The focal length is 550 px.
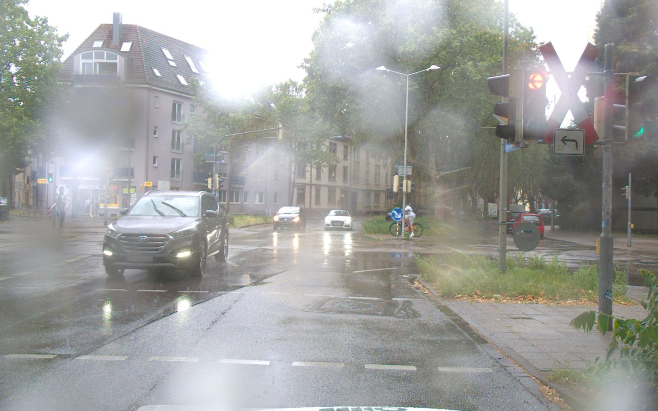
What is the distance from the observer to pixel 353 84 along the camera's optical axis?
34266 mm

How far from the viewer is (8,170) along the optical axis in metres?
57.9

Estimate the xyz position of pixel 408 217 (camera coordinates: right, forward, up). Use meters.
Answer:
(4.09, 30.62, -0.80)

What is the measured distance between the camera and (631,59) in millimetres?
6755

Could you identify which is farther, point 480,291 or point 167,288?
point 167,288

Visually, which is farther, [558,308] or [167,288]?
[167,288]

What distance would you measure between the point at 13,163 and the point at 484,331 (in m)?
61.8

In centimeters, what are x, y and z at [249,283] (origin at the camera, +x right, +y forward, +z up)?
(-155, 1010, -141)

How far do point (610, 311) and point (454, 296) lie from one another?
2337mm

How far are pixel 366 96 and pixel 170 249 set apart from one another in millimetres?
29218

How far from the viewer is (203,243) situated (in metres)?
10.8

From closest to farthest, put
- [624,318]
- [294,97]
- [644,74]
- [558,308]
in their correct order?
[644,74], [624,318], [558,308], [294,97]

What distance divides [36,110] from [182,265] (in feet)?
103

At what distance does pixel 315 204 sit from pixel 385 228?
151ft

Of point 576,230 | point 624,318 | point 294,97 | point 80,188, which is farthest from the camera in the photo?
point 294,97

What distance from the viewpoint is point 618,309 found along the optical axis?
8.41 meters

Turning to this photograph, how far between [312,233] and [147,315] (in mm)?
20436

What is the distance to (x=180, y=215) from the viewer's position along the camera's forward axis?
1079 centimetres

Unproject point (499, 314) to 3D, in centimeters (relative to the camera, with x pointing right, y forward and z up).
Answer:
(230, 771, -150)

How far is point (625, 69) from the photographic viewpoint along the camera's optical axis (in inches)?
269

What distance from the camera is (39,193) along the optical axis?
6292 centimetres

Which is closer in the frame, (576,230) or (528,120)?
(528,120)

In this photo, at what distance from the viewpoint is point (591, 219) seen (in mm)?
45038
